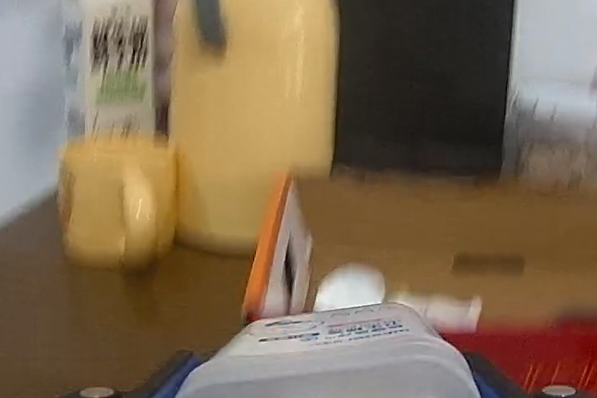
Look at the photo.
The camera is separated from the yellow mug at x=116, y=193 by 435 millimetres.
